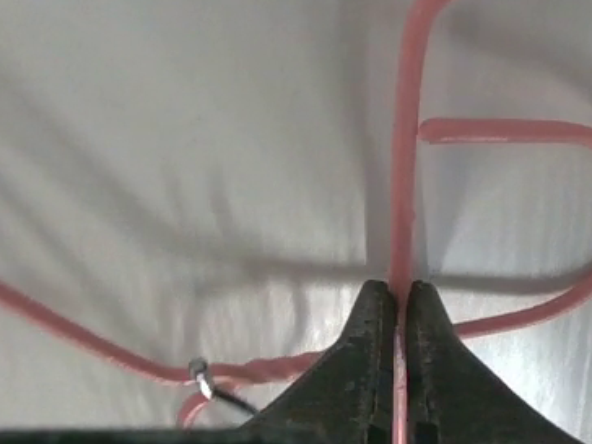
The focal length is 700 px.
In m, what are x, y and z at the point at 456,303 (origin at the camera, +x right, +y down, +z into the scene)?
(0.036, 0.018, 0.155)

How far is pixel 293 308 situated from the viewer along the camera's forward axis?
0.531 ft

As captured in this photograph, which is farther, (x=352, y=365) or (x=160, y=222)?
(x=160, y=222)

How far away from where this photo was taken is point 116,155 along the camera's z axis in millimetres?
143

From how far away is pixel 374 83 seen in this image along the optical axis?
4.93 inches

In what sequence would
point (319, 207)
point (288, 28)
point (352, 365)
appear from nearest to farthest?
point (352, 365), point (288, 28), point (319, 207)

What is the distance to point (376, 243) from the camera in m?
0.147

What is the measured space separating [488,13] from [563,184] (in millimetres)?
39

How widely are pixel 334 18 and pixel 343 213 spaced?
0.041 meters

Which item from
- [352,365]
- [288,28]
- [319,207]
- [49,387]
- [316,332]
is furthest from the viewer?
[49,387]

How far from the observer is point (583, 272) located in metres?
0.144

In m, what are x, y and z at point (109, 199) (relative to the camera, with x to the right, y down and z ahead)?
(-0.037, -0.005, 0.150)

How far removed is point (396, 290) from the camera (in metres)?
0.150

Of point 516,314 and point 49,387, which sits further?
point 49,387

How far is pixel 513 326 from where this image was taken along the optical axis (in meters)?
0.155

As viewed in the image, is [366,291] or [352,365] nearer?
[352,365]

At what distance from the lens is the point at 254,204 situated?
14.5 cm

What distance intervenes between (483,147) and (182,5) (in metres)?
0.059

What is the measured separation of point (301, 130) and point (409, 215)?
28 mm

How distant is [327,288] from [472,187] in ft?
0.135

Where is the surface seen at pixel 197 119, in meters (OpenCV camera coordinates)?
(-0.018, -0.019, 0.135)

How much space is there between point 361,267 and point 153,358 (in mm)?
60

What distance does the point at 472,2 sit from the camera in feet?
0.370
